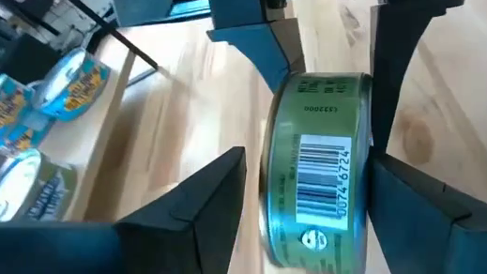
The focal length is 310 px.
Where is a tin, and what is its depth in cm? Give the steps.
Position in the image: (318, 167)
Edges: (262, 169), (365, 175)
Apparent size = sqrt((365 - 262)^2 + (175 - 169)^2) = 103 px
Real size: about 3.1 cm
Depth = focal length * real size / apparent size = 310 * 3.1 / 103 = 9.3 cm
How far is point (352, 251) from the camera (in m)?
0.089
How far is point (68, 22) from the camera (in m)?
4.202
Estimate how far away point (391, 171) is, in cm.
8.3
